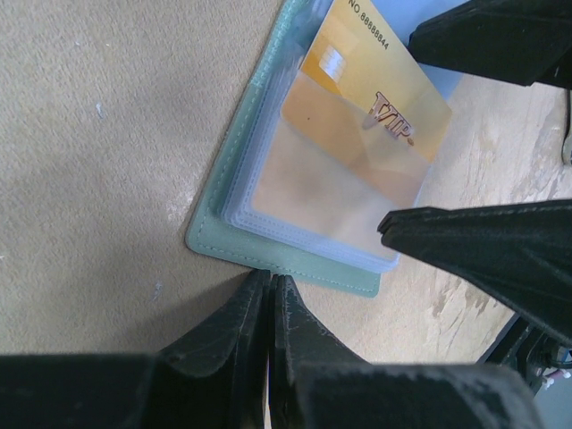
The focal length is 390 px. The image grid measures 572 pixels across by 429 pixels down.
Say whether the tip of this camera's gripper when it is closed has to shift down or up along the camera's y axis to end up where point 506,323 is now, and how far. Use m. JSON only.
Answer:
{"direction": "down", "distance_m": 0.072}

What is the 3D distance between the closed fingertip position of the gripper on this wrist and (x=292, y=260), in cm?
1.3

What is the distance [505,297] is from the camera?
0.112m

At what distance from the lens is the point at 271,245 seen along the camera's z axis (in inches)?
5.82

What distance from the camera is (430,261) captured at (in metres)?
0.112

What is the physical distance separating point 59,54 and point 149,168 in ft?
0.120

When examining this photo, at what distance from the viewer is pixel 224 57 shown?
0.122 metres

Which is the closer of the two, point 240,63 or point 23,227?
point 23,227

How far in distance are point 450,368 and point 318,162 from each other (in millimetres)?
112

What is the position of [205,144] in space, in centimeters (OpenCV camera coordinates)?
(-2.6, -2.3, 12.5)

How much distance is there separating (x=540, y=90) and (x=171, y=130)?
265 millimetres

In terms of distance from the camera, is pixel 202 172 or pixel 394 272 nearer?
pixel 202 172

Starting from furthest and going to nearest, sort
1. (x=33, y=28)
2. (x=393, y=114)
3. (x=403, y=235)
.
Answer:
(x=393, y=114) → (x=403, y=235) → (x=33, y=28)

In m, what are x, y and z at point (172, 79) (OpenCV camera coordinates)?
(-0.033, -0.040, 0.114)

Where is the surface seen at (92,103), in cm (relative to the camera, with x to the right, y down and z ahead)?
(-5.1, -3.0, 10.3)

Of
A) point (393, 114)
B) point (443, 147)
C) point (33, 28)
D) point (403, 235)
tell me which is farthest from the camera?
point (443, 147)

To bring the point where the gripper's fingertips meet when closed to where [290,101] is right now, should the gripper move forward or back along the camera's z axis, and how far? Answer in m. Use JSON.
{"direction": "back", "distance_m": 0.021}

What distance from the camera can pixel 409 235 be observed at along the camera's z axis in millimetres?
113

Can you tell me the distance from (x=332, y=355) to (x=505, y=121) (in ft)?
0.760

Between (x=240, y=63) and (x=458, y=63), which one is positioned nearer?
(x=240, y=63)

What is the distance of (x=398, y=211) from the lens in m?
0.125

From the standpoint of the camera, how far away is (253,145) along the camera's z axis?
0.424 feet

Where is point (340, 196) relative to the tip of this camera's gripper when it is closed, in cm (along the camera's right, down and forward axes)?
(2.7, -3.2, 0.2)

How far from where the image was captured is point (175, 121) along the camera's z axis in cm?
11.7

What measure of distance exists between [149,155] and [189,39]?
36 mm

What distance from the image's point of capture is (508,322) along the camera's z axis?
34.2 cm

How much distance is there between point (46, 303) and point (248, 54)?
0.097m
